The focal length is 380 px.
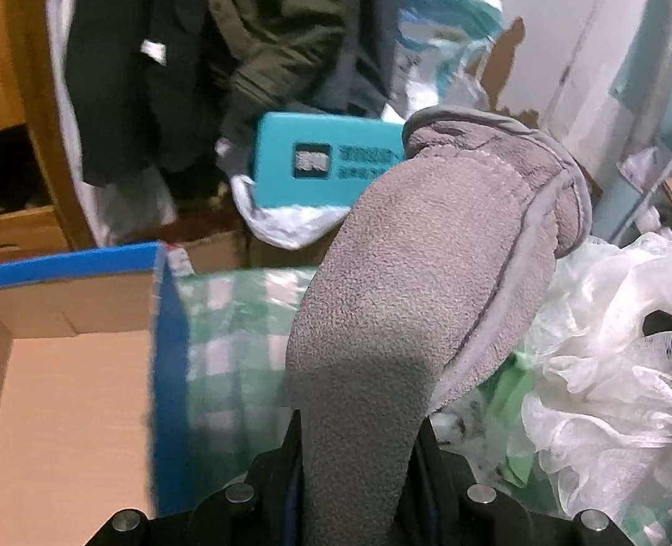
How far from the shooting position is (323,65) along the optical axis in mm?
460

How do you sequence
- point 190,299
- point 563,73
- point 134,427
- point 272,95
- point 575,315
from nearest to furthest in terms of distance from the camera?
point 575,315 → point 134,427 → point 190,299 → point 272,95 → point 563,73

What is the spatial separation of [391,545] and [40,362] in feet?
1.249

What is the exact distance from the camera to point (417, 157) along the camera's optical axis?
0.484ft

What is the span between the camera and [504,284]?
0.397 feet

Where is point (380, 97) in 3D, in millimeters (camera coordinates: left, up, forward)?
(-60, 252, 503)

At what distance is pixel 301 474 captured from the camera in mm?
84

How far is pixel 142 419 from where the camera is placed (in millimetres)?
278

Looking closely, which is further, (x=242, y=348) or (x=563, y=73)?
(x=563, y=73)

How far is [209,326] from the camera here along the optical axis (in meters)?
0.338

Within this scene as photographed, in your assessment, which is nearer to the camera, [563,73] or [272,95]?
[272,95]

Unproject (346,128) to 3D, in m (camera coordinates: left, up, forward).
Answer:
(-0.012, 0.197, 0.495)

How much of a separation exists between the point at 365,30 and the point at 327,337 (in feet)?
1.637

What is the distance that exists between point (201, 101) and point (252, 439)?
18.35 inches

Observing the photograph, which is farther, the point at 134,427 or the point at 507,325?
the point at 134,427

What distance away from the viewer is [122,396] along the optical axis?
0.942 ft

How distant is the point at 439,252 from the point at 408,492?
0.222ft

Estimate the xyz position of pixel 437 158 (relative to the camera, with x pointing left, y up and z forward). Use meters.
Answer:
(-0.038, 0.045, 0.139)

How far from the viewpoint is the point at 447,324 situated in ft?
0.332

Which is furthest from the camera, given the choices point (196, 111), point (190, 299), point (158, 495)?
point (196, 111)

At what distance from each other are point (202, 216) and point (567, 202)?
75.2cm

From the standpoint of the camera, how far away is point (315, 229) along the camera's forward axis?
21.43 inches

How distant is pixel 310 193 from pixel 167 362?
0.353m
